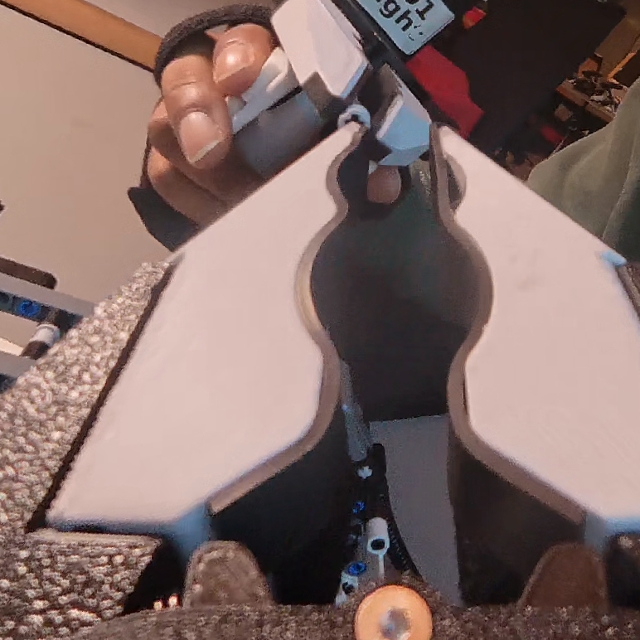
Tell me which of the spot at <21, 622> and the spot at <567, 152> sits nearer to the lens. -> spot at <21, 622>
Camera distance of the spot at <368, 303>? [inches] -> 16.3
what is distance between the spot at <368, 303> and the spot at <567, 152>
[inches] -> 7.1
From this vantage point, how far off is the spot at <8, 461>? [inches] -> 3.1
